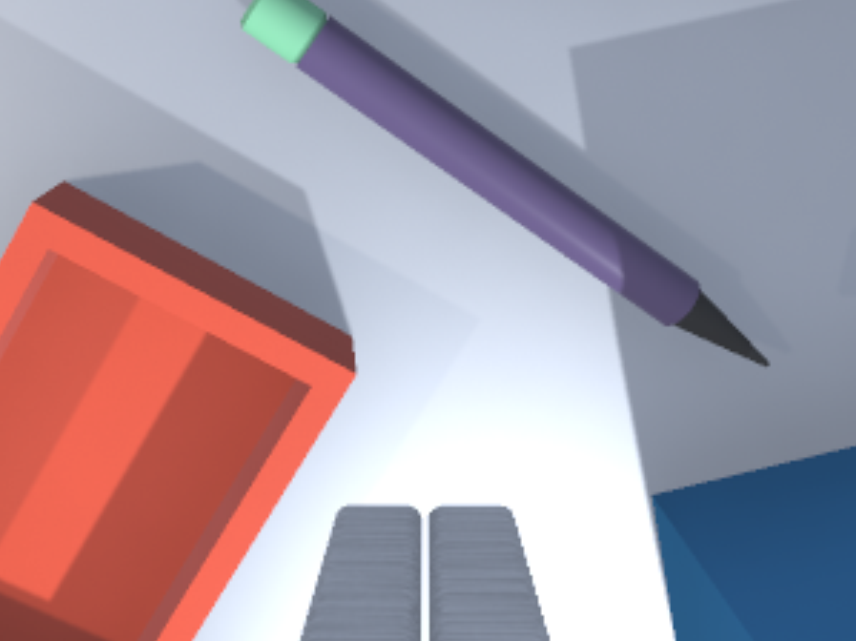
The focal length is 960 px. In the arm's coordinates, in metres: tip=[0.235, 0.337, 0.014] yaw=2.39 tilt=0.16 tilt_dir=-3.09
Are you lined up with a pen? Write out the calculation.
Pen: pixel (485, 164)
Going straight down, the gripper lands at: (378, 329)
Error right in the image ≈ 0.019 m
Error up in the image ≈ 0.034 m
Image right, in the arm's axes = (cos(yaw), sin(yaw)) = (cos(2.39), sin(2.39)) = (-0.731, 0.683)
Image up, in the arm's axes = (-sin(yaw), cos(yaw)) = (-0.683, -0.731)
Move = error right * image right + error up * image up = 0.019 * (-0.731, 0.683) + 0.034 * (-0.683, -0.731) = (-0.037, -0.012) m
New position = tip + move = (0.235, 0.337) + (-0.037, -0.012) = (0.198, 0.325) m
Length of the move = sqrt((-0.037)^2 + (-0.012)^2) = 0.039 m
Lined up (within 0.02 m)? 0.039 >= 0.02, so no
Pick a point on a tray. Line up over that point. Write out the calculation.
Tray: pixel (73, 490)
Going straight down, the gripper lands at: (378, 329)
Error right in the image ≈ -0.060 m
Error up in the image ≈ -0.029 m
Image right, in the arm's axes = (cos(yaw), sin(yaw)) = (cos(2.39), sin(2.39)) = (-0.731, 0.683)
Image up, in the arm's axes = (-sin(yaw), cos(yaw)) = (-0.683, -0.731)
Move = error right * image right + error up * image up = -0.060 * (-0.731, 0.683) + (-0.029) * (-0.683, -0.731) = (0.064, -0.020) m
New position = tip + move = (0.235, 0.337) + (0.064, -0.020) = (0.299, 0.317) m
Length of the move = sqrt(0.064^2 + (-0.020)^2) = 0.067 m
Lined up before the move (within 0.02 m)? 0.067 >= 0.02, so no
